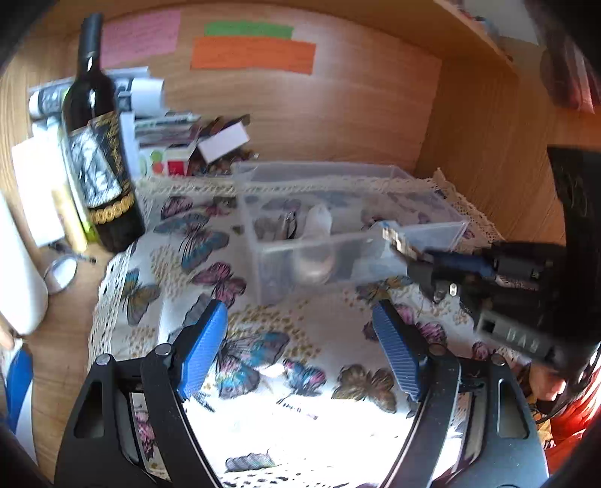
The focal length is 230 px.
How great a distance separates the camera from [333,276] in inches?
7.87

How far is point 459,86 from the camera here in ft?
1.074

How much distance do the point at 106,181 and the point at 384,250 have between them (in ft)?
0.942

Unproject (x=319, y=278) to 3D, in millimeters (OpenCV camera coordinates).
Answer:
(16, 31, 194)

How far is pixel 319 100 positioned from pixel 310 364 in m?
0.412

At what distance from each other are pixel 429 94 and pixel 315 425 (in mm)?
623

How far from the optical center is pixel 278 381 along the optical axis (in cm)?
14.5

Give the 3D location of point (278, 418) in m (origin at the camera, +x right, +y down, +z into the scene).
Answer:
(-0.015, 0.119, 0.122)

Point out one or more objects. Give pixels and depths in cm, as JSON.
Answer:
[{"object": "butterfly cloth", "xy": [300, 420], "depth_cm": 12.3}]

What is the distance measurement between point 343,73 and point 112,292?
1.592 ft

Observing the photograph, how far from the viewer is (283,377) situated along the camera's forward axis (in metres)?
0.149

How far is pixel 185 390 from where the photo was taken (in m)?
0.060

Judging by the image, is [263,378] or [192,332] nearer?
[192,332]

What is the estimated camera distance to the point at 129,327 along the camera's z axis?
14.8cm

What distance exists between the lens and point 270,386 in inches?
5.59

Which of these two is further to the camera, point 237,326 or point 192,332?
point 237,326

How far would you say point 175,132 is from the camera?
0.235 m

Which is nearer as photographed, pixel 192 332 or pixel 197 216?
pixel 192 332
